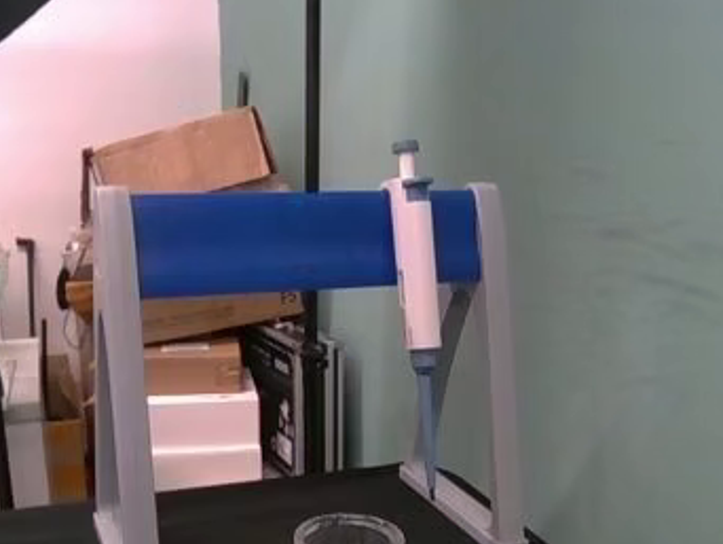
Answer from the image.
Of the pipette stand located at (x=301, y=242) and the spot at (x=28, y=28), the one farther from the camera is the spot at (x=28, y=28).
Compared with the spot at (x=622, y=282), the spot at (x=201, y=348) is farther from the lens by 2.7 ft.
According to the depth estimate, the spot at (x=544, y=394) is 3.7 ft from the camera.
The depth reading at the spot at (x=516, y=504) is 2.1 ft.
